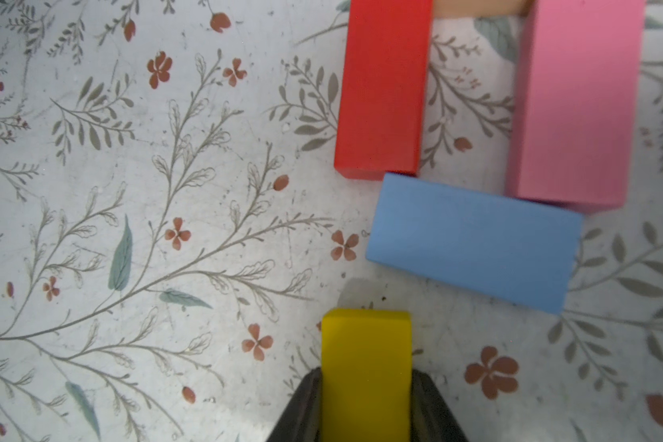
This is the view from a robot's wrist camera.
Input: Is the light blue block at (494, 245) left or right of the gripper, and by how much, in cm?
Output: right: 3.7 cm
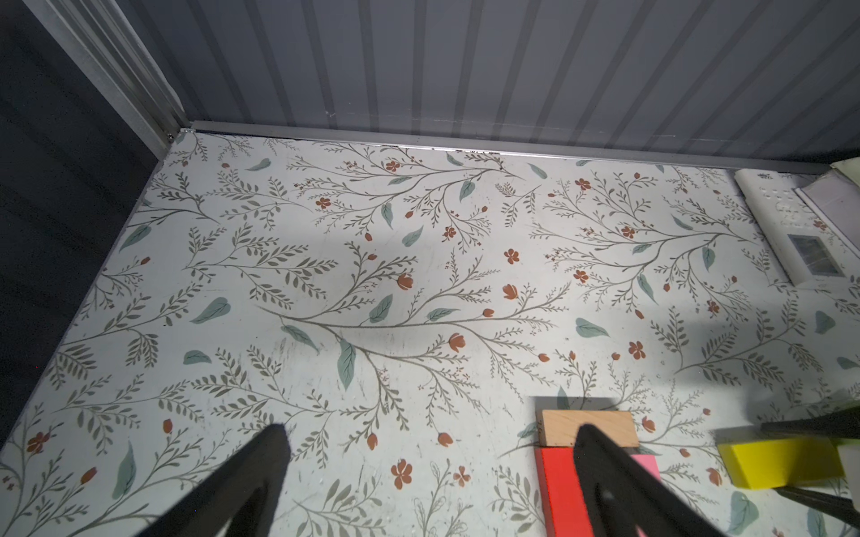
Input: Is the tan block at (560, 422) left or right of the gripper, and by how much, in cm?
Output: right: 10.3 cm
